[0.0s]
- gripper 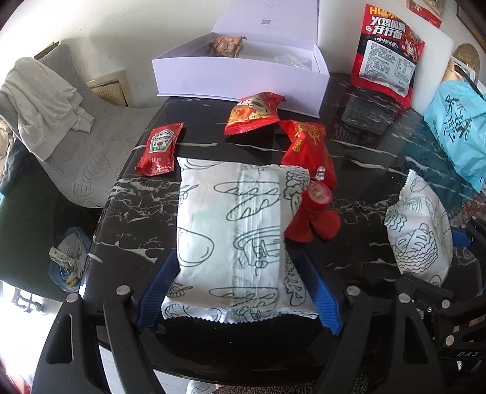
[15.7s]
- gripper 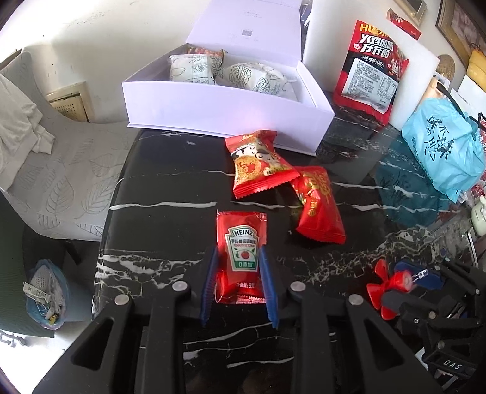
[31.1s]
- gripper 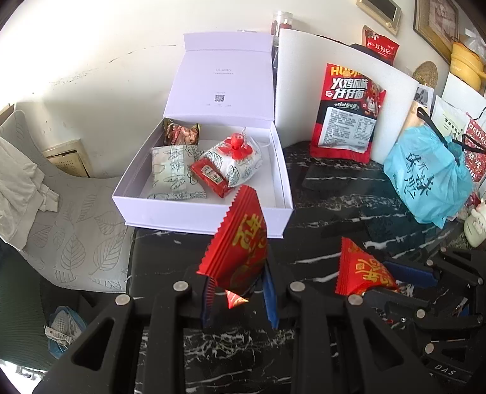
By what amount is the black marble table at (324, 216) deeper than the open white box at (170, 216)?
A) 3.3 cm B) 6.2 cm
B) 6.2 cm

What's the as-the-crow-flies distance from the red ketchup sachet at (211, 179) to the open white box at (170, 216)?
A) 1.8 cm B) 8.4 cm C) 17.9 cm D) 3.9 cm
B) 8.4 cm

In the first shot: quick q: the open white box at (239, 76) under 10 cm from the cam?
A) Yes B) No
B) No

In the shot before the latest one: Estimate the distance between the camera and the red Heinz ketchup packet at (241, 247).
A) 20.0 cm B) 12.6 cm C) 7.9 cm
B) 12.6 cm

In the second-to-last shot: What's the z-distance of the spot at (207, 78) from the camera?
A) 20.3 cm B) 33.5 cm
A) 20.3 cm

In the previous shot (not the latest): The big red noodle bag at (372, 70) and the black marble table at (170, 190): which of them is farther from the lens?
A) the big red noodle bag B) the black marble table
A) the big red noodle bag

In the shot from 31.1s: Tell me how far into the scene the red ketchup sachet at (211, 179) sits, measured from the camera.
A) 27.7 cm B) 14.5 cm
A) 27.7 cm

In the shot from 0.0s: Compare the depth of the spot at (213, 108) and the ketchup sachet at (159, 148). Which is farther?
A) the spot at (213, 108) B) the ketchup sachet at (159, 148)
A) the spot at (213, 108)

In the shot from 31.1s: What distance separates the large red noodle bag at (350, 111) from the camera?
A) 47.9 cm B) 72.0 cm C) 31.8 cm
C) 31.8 cm

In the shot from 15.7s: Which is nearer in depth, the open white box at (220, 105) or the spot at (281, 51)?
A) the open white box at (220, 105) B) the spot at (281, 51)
A) the open white box at (220, 105)

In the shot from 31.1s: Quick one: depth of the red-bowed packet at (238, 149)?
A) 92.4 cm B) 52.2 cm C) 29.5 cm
C) 29.5 cm

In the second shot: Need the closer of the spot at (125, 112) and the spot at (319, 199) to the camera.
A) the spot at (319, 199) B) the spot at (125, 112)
A) the spot at (319, 199)

